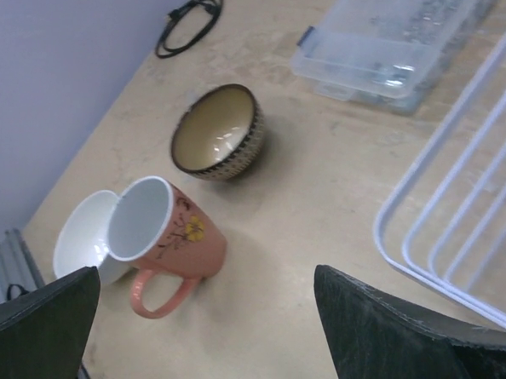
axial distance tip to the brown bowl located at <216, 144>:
0.278 metres
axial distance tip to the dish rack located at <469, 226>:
0.084 metres
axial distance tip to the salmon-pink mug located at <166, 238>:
0.107 metres
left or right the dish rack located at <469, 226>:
right
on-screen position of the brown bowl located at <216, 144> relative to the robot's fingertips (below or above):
above
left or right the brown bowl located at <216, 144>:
right
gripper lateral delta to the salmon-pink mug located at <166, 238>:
left: 0.031 metres
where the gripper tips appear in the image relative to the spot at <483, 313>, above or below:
above
